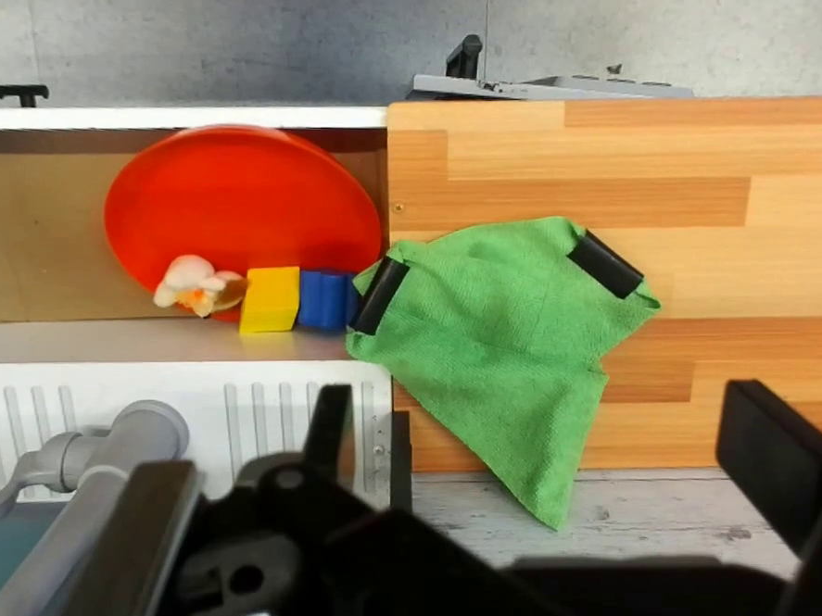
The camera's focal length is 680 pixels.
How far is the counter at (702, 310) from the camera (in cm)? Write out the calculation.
Real size ≈ 26.7 cm
Edge pixels: (700, 99), (705, 465)
Size in pixels = √((705 − 700)² + (465 − 99)²) = 366 px
Distance = focal length × real size / size in pixels = 680 × 26.7 / 366 = 49.6 cm
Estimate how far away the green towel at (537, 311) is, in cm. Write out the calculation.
Real size ≈ 16.2 cm
Edge pixels: (440, 423), (600, 241)
Size in pixels = √((600 − 440)² + (423 − 241)²) = 242 px
Distance = focal length × real size / size in pixels = 680 × 16.2 / 242 = 45.5 cm
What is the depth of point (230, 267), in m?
0.523
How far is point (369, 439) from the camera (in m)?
0.493
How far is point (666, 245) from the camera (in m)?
0.466
